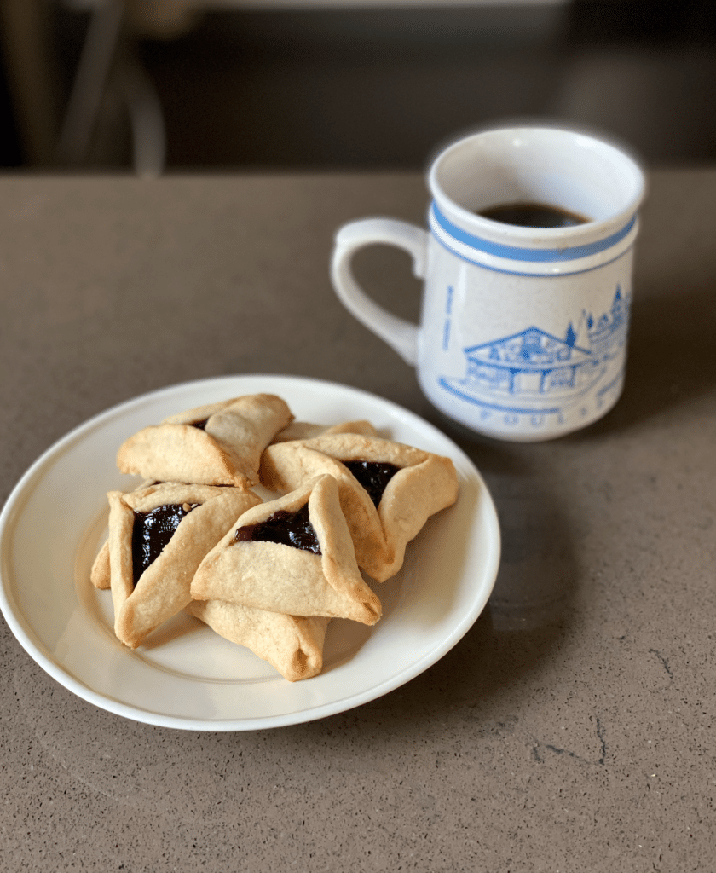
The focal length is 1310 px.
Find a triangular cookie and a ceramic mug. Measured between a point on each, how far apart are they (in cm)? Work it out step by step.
Triangular cookie: pixel (368, 489), depth: about 46.7 cm
Ceramic mug: pixel (514, 281), depth: about 48.2 cm
Offset in the image plane: about 9.3 cm
Depth offset = 48.2 - 46.7 = 1.5 cm
Total distance = sqrt(offset in the image plane^2 + depth offset^2) = sqrt(9.3^2 + 1.5^2) = 9.4 cm
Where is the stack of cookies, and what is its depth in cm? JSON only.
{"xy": [259, 538], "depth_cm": 43.6}
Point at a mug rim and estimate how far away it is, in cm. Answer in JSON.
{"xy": [533, 232], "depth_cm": 46.9}
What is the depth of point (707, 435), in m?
0.546
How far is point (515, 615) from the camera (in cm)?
47.3
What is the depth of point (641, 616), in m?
0.473
